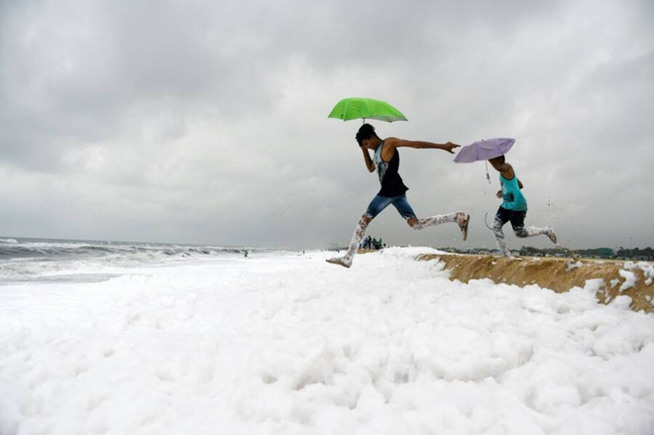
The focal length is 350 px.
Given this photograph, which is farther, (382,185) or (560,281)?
(382,185)

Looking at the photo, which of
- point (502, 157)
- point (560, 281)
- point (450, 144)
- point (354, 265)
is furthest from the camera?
point (354, 265)

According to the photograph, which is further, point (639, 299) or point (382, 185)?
point (382, 185)

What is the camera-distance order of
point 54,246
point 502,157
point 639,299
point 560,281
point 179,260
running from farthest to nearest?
point 54,246 → point 179,260 → point 502,157 → point 560,281 → point 639,299

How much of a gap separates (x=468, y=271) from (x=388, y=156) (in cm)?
188

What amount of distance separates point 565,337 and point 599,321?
339 mm

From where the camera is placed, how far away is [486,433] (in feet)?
4.80

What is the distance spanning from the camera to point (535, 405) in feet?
5.38

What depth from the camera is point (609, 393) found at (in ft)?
5.34

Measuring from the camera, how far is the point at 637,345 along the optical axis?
6.59ft

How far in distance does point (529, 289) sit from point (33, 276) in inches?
502

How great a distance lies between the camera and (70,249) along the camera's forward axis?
33.1m

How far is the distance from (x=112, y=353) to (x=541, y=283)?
11.8ft

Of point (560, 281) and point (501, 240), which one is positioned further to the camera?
point (501, 240)

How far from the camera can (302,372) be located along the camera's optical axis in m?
1.93

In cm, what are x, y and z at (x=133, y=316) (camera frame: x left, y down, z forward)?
(174, 89, 313)

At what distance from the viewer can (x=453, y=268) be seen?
5129 millimetres

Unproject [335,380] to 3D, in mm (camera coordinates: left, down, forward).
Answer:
(-46, 891, 1897)

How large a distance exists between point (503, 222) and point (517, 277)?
2.92 metres

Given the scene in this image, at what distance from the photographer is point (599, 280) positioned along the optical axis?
9.02 feet

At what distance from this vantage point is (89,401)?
1821 mm

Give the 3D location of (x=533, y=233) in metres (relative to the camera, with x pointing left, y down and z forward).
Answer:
(-3.56, 0.27, 6.01)

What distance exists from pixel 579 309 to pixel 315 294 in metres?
2.29
